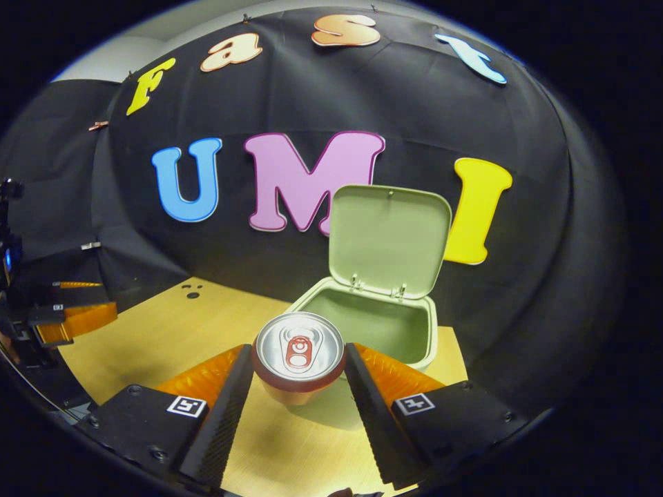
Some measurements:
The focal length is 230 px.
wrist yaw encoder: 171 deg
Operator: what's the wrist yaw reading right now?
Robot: 171 deg
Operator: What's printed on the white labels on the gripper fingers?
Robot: They have small black-and-white square fiducial-style markers on them.
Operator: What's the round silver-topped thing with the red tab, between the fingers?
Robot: a drink can
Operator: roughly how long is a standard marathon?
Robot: A marathon is about 42.2 km long.
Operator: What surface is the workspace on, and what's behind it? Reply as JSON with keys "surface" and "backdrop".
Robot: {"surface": "light wood-look tabletop", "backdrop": "black fabric or sheet"}
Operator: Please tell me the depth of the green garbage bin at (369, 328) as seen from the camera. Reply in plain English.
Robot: From where the picture was taken, the green garbage bin at (369, 328) is about 430mm away.
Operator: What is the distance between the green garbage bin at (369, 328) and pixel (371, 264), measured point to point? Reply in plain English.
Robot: A straight line from the green garbage bin at (369, 328) to pixel (371, 264) would be 167mm long.
